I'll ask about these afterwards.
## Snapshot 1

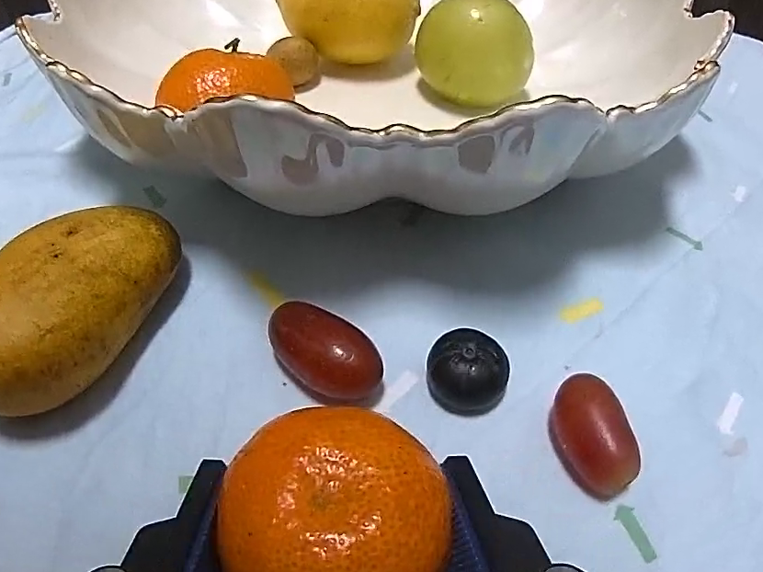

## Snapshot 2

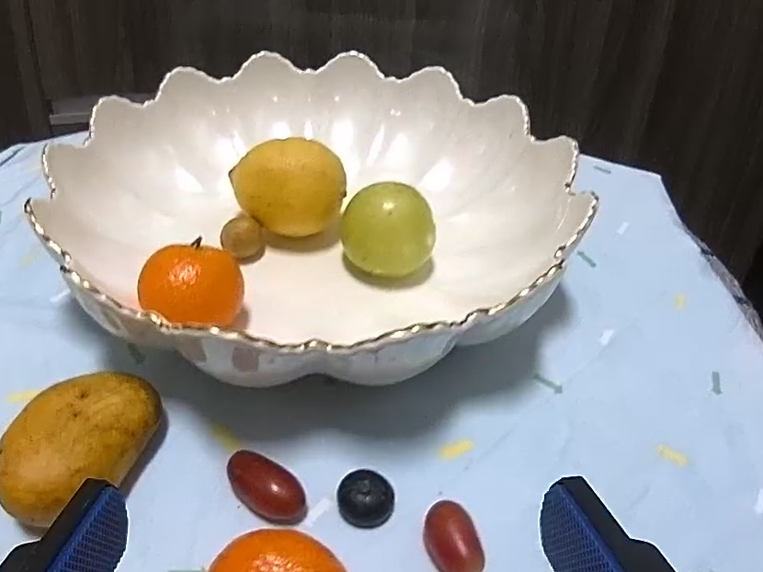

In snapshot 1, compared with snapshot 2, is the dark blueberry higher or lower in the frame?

higher

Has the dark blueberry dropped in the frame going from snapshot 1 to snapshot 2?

yes

